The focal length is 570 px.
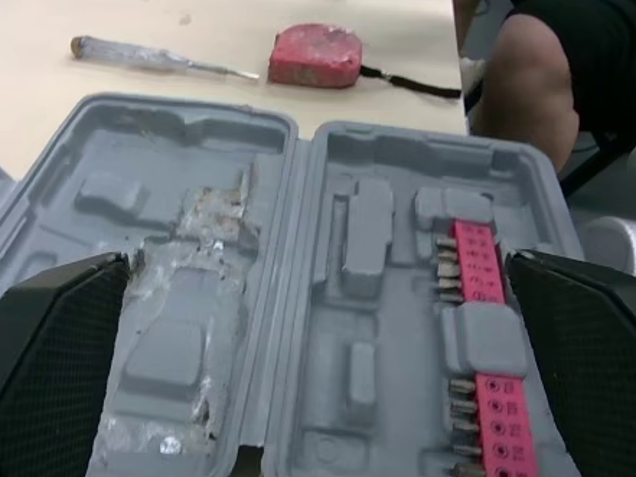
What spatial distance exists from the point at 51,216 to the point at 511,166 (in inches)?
8.92

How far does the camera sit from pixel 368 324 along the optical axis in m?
0.226

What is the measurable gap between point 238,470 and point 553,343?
129mm

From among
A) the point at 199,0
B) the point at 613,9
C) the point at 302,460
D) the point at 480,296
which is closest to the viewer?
the point at 302,460

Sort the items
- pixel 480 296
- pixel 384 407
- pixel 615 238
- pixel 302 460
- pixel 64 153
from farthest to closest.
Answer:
pixel 615 238 → pixel 64 153 → pixel 480 296 → pixel 384 407 → pixel 302 460

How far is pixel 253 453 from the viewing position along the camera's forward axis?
0.614 feet

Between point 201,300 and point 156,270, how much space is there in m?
0.025

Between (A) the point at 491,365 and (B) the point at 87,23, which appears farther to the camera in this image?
(B) the point at 87,23

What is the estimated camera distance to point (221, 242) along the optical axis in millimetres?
248

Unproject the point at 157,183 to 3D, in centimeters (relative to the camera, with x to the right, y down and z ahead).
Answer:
(-7.8, -2.6, 26.8)

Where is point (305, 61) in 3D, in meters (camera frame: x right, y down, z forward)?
(-0.009, -0.112, 0.357)

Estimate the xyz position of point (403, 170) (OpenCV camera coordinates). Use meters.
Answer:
(0.043, -0.035, 0.294)

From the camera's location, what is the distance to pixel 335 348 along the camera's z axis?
215 millimetres

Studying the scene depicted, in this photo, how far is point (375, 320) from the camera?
8.97 inches

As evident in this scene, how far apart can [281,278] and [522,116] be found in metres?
0.722

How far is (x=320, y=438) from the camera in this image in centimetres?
18.9

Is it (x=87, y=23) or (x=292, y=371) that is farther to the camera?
(x=87, y=23)

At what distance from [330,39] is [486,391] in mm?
260

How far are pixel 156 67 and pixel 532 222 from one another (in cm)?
24.8

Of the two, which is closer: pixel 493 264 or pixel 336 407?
pixel 336 407

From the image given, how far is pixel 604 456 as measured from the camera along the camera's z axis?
7.8 centimetres

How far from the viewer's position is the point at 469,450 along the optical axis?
189 millimetres

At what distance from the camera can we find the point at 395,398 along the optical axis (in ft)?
0.675
